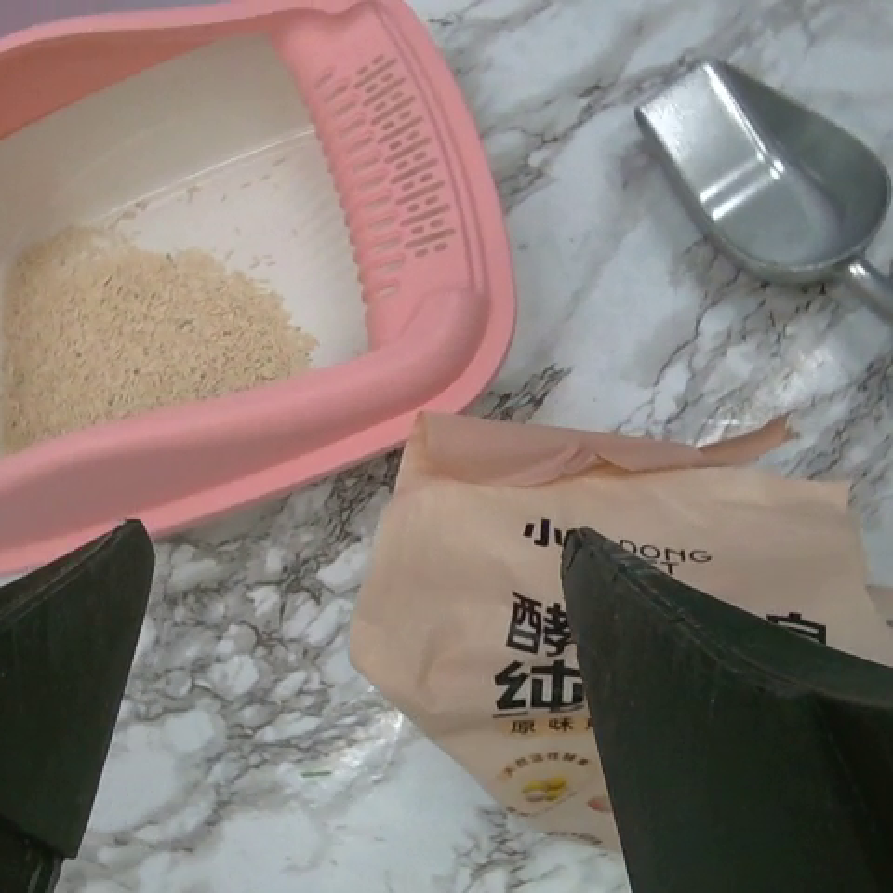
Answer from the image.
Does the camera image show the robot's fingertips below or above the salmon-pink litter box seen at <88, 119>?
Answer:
below
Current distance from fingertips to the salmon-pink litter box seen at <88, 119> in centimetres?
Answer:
42.3 centimetres
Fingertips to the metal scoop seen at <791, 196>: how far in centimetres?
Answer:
37.3 centimetres
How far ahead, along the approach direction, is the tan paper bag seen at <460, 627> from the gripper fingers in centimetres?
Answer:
2.6 centimetres
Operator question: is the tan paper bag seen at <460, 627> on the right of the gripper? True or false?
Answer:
true
